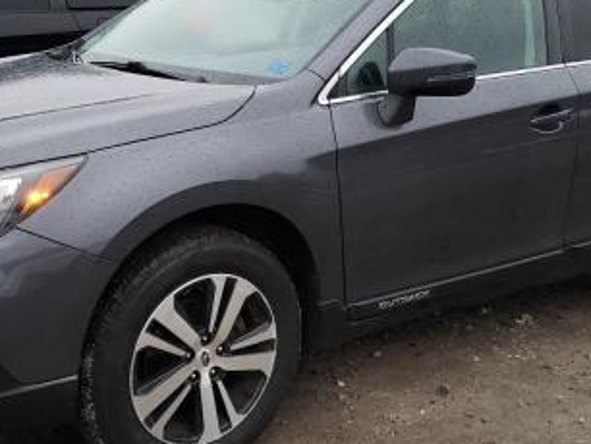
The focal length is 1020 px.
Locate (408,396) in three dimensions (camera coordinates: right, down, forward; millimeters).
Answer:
(431, 668, 3937)

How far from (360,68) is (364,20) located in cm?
19

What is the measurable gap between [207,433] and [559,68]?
2.04m

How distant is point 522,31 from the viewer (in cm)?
406

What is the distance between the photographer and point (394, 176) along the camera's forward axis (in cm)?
352

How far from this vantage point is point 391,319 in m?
3.67

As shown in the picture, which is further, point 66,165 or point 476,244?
point 476,244

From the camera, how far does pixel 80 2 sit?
6961mm

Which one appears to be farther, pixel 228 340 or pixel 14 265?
pixel 228 340

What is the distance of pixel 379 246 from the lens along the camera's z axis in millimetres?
3540

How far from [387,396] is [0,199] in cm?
180

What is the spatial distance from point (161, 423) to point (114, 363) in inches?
11.7

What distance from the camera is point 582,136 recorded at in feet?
13.5

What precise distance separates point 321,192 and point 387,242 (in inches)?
14.5

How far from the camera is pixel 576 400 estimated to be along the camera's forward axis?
13.1 feet

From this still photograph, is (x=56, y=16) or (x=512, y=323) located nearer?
(x=512, y=323)

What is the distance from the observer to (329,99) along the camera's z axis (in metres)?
3.40

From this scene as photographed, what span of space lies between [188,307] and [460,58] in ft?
4.03

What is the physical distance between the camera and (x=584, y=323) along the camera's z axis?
4.80 meters

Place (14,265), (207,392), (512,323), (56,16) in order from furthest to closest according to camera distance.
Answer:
(56,16)
(512,323)
(207,392)
(14,265)

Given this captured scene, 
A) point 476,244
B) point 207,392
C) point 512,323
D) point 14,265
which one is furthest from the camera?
point 512,323

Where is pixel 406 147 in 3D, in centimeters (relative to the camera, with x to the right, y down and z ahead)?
(38, -26, 354)

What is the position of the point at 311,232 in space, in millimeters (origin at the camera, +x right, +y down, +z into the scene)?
(53, 34, 3334)
